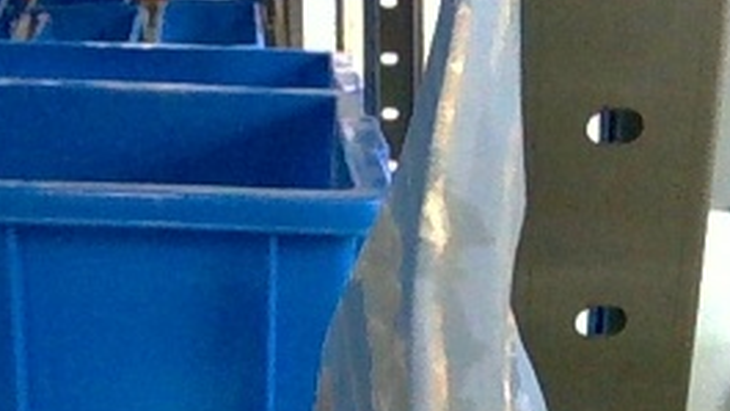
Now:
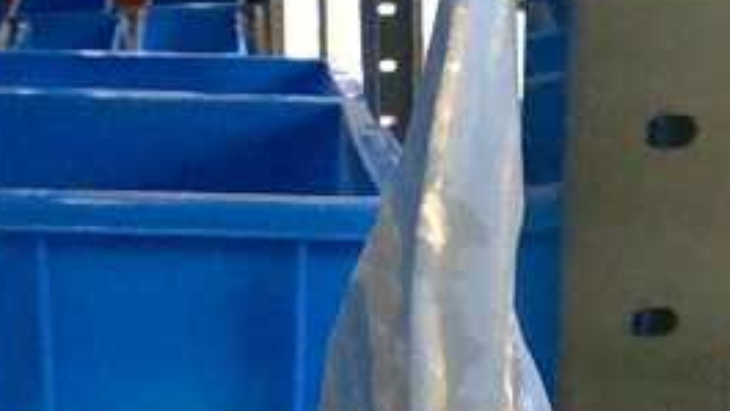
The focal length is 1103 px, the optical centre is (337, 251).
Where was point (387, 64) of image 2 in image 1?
[388, 58]
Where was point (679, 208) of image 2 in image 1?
[626, 204]
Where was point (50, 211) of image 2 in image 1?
[19, 201]
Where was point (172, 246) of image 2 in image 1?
[140, 238]
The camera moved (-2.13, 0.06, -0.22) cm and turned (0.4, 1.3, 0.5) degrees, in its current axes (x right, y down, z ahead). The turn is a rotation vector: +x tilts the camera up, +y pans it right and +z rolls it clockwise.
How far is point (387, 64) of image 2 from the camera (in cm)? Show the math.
Match in image 1: (388, 58)
Lens distortion: small
Corrected for the turn = (388, 58) rotated by (-0.4, -1.3, -0.5) degrees = (361, 66)
Shift in x = 361 - 387 = -26 px
Pixels from centre = 361 - 337 = 24 px
Depth = (focal length * move right - pixels from centre * move ahead) / shift = (1103 * (-2.13) - 24 * (-0.22)) / (-26) = (-2349.39 - (-5.28)) / (-26) = -2344.11 / (-26) = 90.2 cm
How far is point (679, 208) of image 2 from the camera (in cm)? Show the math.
Match in image 1: (626, 204)
Lens distortion: small
Corrected for the turn = (626, 204) rotated by (-0.4, -1.3, -0.5) degrees = (599, 210)
Shift in x = 599 - 679 = -80 px
Pixels from centre = 599 - 337 = 262 px
Depth = (focal length * move right - pixels from centre * move ahead) / shift = (1103 * (-2.13) - 262 * (-0.22)) / (-80) = (-2349.39 - (-57.64)) / (-80) = -2291.75 / (-80) = 28.6 cm
